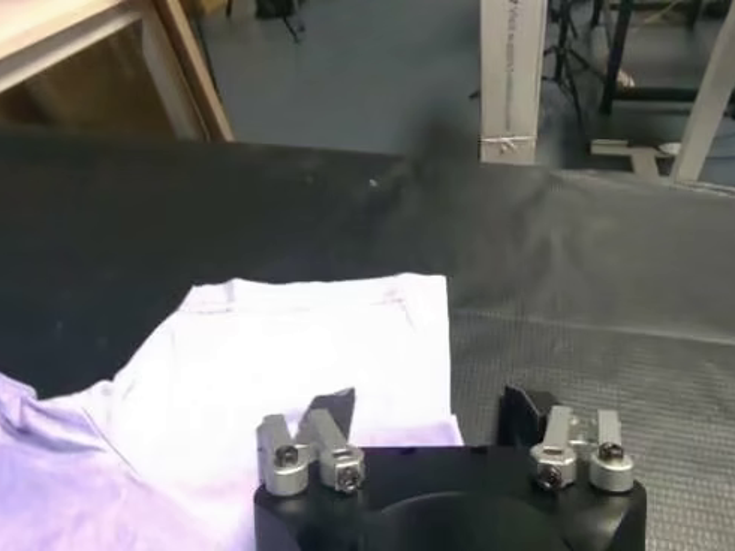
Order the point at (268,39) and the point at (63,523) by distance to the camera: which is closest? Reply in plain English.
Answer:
Looks like the point at (63,523).
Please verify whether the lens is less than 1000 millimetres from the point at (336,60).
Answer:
No
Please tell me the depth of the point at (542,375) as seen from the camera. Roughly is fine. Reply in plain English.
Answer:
Close to 232 millimetres.
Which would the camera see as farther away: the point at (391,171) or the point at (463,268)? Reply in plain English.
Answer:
That's the point at (391,171).
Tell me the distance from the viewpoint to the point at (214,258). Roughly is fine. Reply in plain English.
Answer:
The camera is 328 millimetres from the point at (214,258).
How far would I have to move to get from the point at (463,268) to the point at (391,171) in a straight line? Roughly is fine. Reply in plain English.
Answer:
Straight line: 118 millimetres.
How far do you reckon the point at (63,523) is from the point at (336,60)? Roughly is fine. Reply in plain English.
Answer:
About 2805 millimetres, straight-line.
